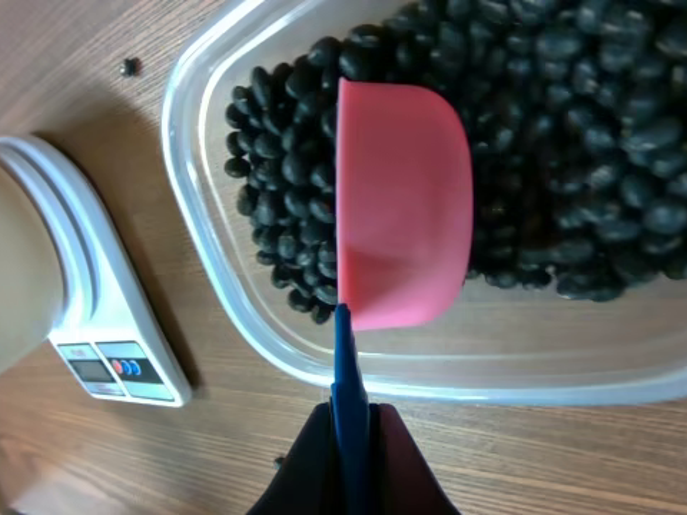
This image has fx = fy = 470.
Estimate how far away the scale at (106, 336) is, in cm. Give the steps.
True size ≈ 21.6 cm
Edge pixels: (11, 136), (138, 402)
Size in the image = √((138 − 11)² + (402 − 136)²) = 295 px
Depth = focal length × true size / size in the image = 470 × 21.6 / 295 = 34.4 cm
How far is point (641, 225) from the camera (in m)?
0.11
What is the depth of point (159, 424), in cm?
40.6
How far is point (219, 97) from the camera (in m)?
0.15
